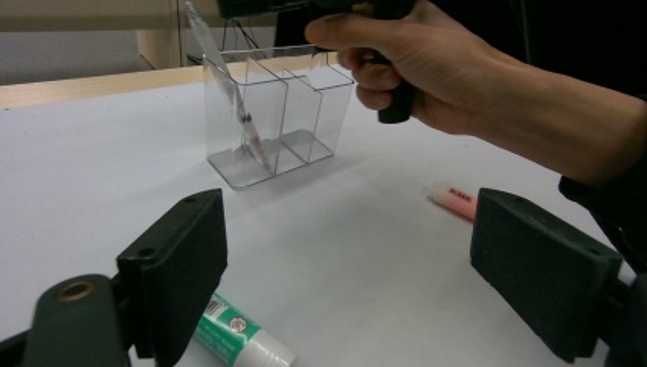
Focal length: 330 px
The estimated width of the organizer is 13.2cm.
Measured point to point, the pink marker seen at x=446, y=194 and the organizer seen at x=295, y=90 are 18.0cm apart.
